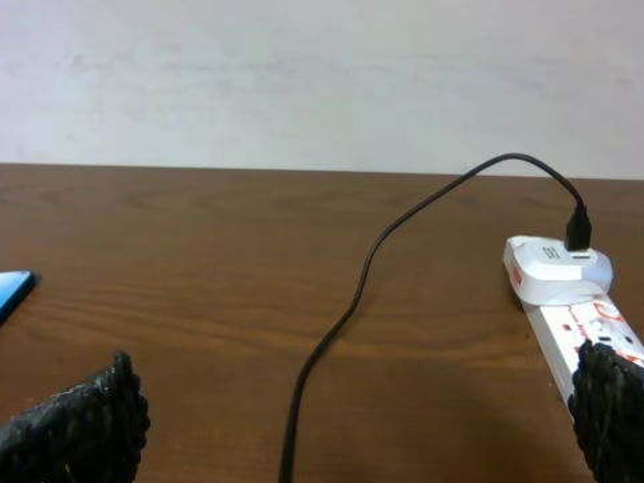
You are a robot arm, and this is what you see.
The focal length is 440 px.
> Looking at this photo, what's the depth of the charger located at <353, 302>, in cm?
36.8 cm
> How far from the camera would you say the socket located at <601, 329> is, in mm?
290 mm
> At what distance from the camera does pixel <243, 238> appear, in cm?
46.8 cm
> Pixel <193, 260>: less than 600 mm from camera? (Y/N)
Y
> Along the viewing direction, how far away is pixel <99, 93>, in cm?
60.1 cm
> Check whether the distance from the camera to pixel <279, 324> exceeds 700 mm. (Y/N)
N
